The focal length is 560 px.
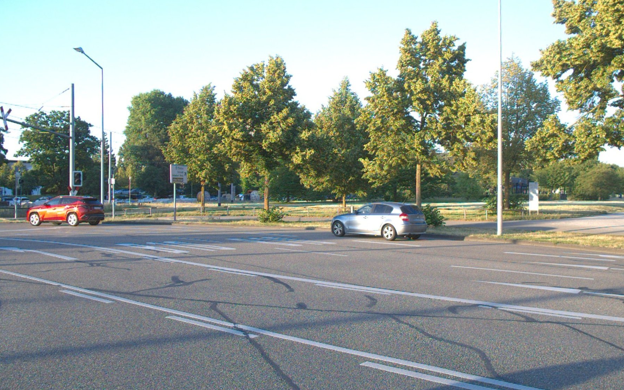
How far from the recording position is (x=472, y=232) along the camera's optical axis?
78.4 feet

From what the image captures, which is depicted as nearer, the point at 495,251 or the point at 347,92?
the point at 495,251

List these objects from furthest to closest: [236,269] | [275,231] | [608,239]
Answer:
1. [275,231]
2. [608,239]
3. [236,269]

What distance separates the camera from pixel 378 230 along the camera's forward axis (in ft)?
70.9

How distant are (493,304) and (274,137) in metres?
23.6

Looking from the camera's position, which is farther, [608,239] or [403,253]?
[608,239]

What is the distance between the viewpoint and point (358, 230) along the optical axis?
22.4 m

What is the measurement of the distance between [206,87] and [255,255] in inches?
1297

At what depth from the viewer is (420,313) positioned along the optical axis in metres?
7.61

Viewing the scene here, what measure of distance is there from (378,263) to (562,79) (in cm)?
1266

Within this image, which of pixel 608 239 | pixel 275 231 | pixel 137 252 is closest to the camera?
pixel 137 252

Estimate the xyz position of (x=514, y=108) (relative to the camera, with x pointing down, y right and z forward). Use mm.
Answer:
(-4526, 11119, 31053)

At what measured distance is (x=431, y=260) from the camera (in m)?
14.3

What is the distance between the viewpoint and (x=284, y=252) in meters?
15.9

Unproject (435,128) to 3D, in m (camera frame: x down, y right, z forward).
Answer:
(-2.89, 5.61, 25.72)

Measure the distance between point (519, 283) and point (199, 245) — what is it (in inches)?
415

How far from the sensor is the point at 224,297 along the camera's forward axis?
8.66 metres

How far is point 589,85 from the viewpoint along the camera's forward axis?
20988 mm

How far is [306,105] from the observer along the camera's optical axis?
110 feet

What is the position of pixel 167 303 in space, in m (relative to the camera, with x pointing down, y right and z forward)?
(1.47, -2.06, 8.06)

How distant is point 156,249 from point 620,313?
12.5m

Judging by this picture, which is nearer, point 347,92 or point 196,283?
point 196,283

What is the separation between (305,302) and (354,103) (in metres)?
32.6
